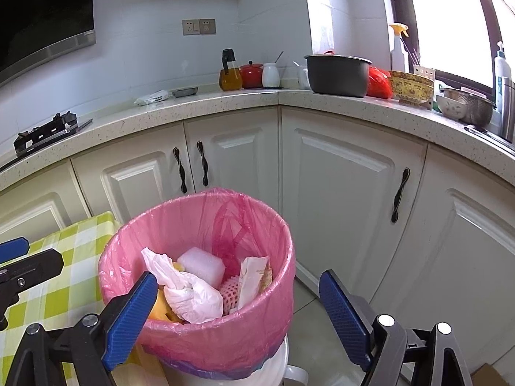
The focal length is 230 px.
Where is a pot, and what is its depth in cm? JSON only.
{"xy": [333, 74], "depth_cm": 43.2}
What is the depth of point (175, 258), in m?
0.386
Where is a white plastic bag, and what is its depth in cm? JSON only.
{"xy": [191, 297], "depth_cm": 28.6}
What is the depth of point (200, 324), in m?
0.168
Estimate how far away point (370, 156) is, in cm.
43.0
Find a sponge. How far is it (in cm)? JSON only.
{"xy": [197, 261], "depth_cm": 36.4}
